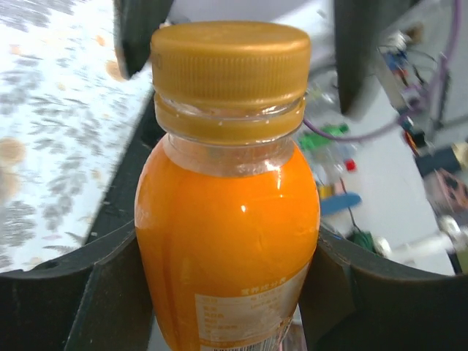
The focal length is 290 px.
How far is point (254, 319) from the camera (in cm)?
8.7
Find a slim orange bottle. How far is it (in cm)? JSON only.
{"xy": [227, 204], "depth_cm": 7.5}
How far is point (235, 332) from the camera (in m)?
0.089
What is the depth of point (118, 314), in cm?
8.2
